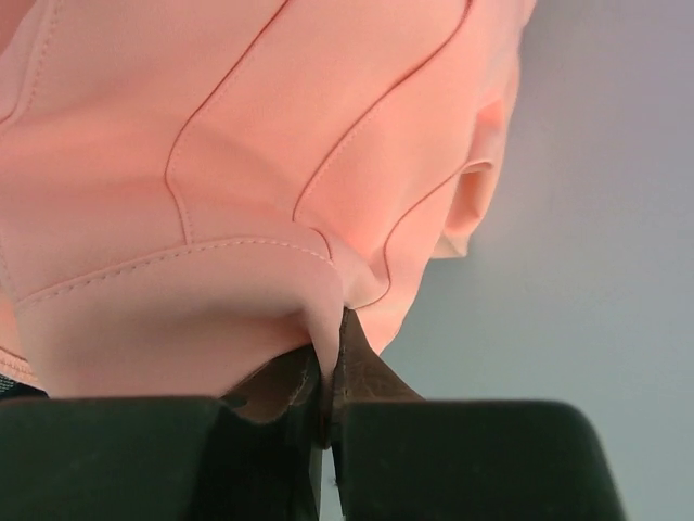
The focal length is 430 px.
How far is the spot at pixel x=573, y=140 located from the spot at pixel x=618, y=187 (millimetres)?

35 millimetres

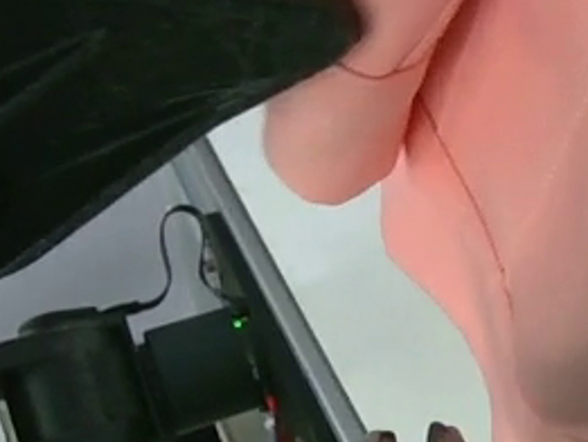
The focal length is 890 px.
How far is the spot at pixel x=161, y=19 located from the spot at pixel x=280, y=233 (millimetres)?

316 millimetres

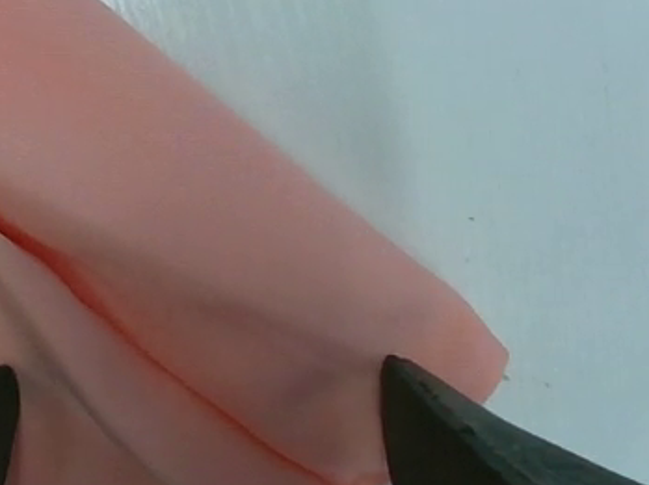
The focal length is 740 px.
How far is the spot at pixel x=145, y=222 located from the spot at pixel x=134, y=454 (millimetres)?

45 millimetres

